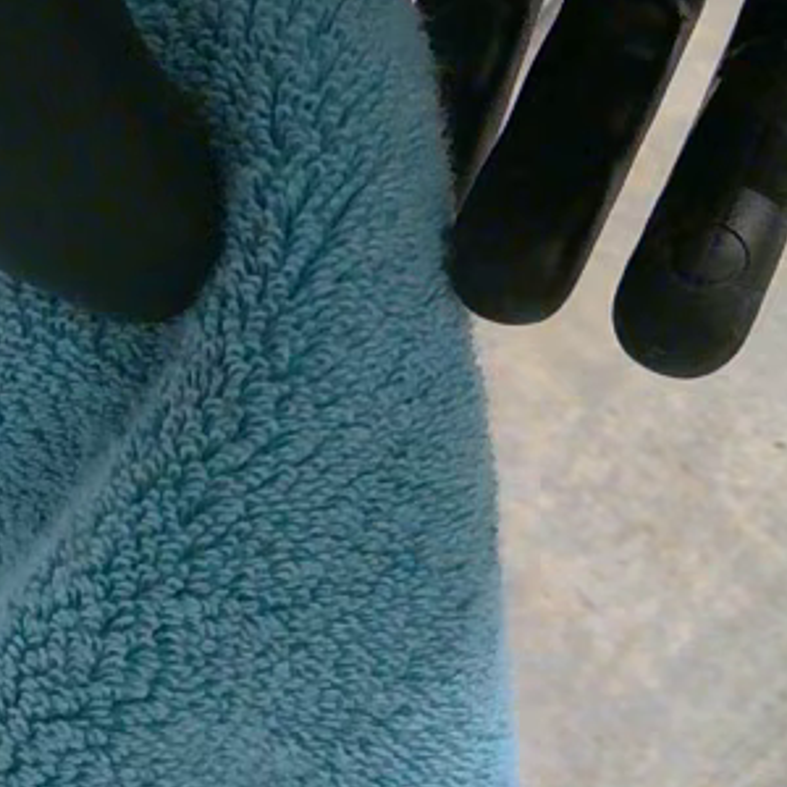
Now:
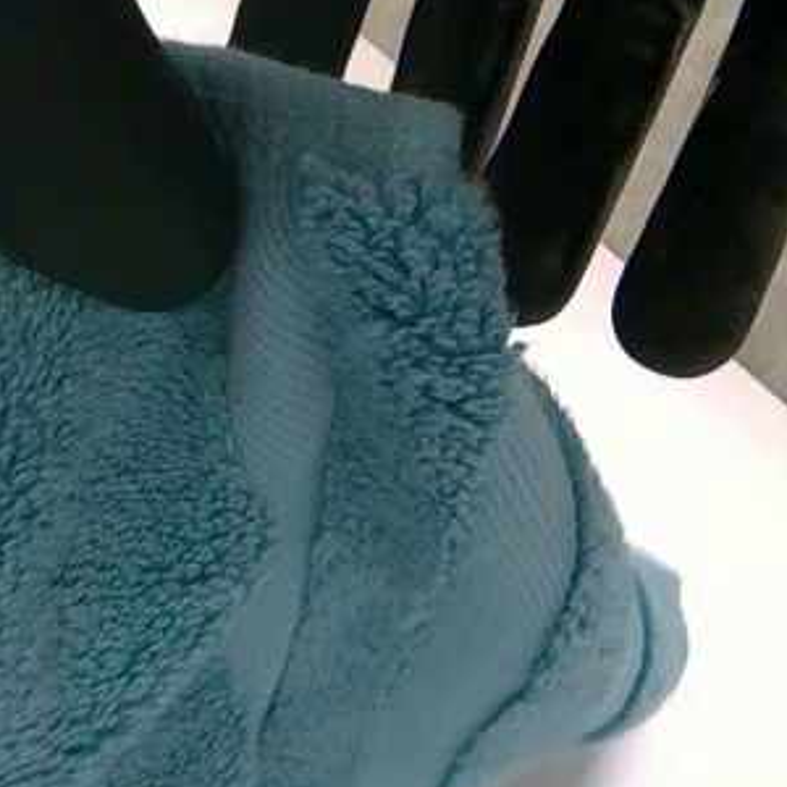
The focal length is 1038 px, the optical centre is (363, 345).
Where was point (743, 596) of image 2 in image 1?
out of view
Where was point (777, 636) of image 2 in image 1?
out of view
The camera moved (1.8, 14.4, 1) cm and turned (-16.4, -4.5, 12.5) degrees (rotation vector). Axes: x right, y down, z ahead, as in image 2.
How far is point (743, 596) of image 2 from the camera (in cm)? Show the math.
Same point in image 1: out of view, so can't triangulate
Depth ≈ 51.0 cm
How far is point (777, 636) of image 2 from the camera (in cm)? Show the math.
Same point in image 1: out of view, so can't triangulate
Depth ≈ 49.8 cm
